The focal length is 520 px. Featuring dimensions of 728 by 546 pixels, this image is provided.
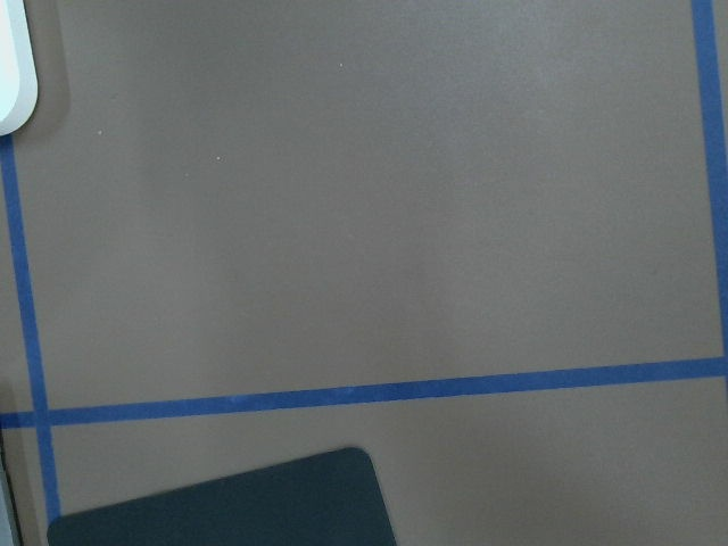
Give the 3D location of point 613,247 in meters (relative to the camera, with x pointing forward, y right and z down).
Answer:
(0.275, 0.131, -0.012)

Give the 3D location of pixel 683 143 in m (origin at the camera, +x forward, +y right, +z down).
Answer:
(0.269, 0.164, -0.065)

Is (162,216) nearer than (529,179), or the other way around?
(529,179)

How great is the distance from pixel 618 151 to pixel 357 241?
0.475ft

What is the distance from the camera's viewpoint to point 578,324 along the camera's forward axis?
10.99 inches

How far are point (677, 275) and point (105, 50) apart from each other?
34.3cm

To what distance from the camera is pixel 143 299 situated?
0.31 meters

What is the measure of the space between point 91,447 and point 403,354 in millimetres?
199

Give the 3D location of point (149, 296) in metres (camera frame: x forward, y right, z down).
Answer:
(0.310, -0.127, 0.015)

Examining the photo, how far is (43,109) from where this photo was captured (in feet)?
1.03

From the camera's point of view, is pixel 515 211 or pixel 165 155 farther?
pixel 165 155

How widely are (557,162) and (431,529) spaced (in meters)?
0.21

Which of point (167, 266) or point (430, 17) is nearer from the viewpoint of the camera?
point (430, 17)

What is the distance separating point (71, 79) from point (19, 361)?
0.17 metres

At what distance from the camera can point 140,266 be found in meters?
0.31

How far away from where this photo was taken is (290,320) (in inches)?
11.79

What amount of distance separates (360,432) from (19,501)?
0.726 ft

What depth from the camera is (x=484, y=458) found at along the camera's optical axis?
28.8cm

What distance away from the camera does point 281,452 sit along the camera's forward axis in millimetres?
303

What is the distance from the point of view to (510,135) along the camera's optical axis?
28.0 centimetres

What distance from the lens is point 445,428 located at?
0.29 metres
